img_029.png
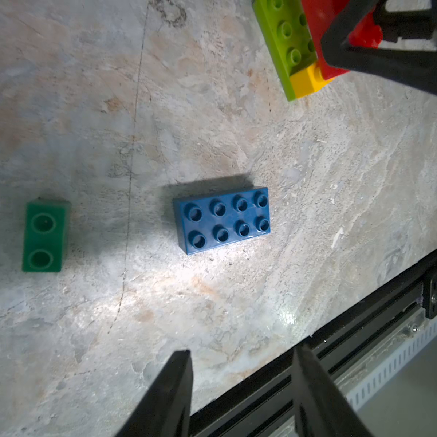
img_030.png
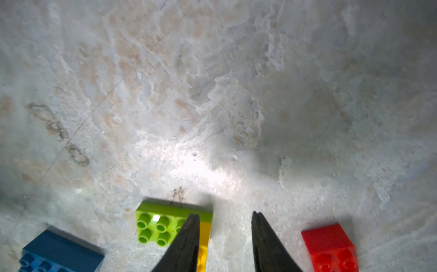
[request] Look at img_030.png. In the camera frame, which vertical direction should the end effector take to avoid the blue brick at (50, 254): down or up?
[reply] Up.
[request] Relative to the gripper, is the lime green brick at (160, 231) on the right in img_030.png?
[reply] Nope.
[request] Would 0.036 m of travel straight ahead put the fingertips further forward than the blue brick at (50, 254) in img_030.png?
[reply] Yep.
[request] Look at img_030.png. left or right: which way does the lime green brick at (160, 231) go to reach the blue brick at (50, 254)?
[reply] Left.
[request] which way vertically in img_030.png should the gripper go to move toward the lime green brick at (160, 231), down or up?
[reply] Down.
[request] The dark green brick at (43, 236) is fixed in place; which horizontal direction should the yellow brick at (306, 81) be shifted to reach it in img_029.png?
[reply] Left.
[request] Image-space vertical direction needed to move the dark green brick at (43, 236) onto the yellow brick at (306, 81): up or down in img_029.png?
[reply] Up.
